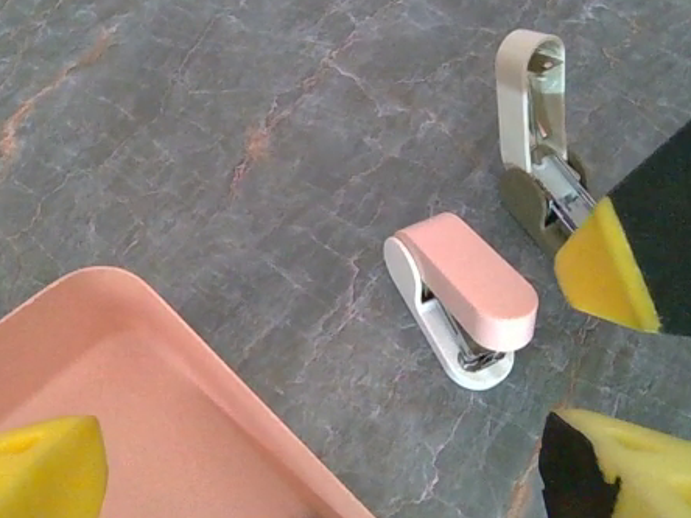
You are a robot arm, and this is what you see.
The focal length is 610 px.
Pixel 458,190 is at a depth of 28 cm.
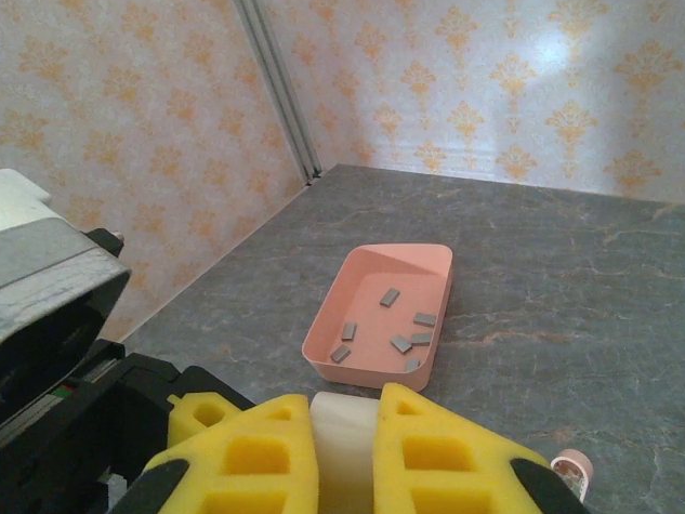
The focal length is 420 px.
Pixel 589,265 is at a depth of 46 cm.
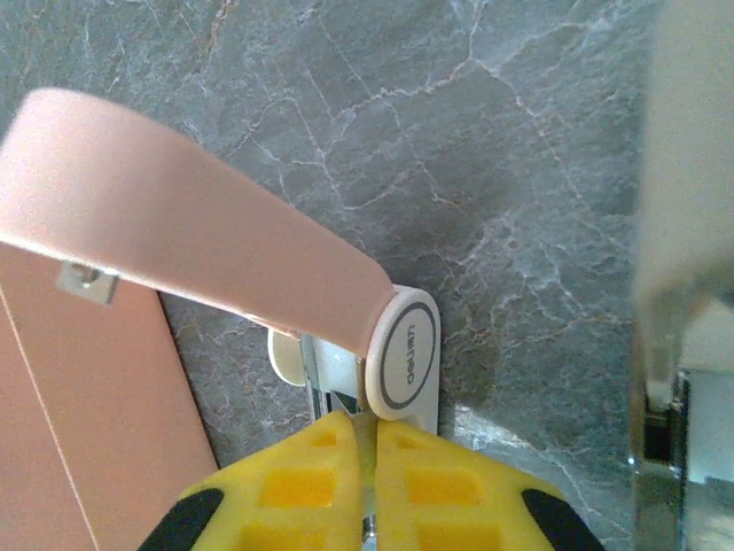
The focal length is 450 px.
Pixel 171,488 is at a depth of 15 cm.
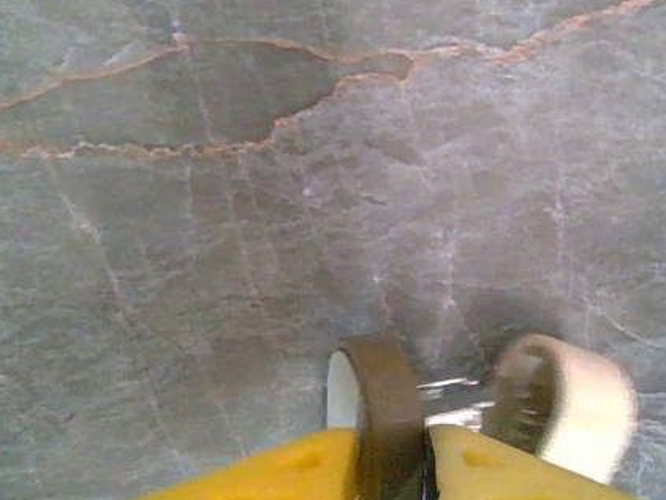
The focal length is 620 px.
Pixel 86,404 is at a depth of 11 cm.
